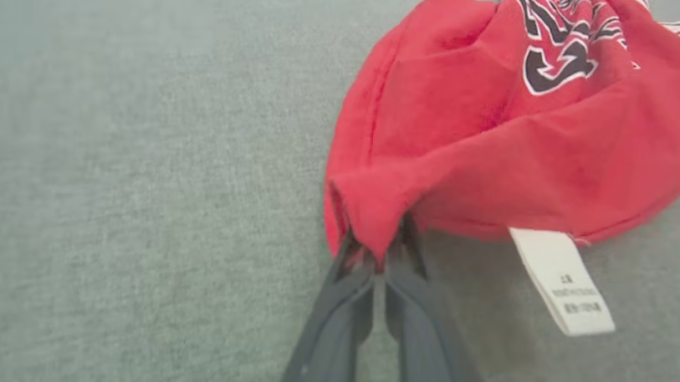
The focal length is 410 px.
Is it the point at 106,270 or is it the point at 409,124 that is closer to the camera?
the point at 106,270

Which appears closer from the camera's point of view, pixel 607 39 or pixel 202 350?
pixel 202 350

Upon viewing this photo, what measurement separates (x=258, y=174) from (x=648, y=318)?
0.538ft

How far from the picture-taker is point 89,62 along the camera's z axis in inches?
8.41

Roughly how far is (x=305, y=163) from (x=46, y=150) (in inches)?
4.08

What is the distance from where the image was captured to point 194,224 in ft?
0.50

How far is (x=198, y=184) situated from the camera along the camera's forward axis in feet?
0.54

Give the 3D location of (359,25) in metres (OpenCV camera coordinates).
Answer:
(0.014, -0.111, 0.274)

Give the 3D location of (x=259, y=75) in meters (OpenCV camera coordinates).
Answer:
(-0.041, -0.060, 0.216)

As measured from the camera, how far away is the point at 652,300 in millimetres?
147

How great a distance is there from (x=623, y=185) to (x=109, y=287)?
0.21 m

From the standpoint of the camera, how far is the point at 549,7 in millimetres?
263

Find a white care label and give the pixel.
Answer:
(564, 278)

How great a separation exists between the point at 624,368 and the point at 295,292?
0.12 m

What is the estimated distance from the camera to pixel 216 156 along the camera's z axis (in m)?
0.17

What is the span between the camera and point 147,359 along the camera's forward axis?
0.12 metres

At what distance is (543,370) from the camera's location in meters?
0.13

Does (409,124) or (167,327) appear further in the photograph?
(409,124)
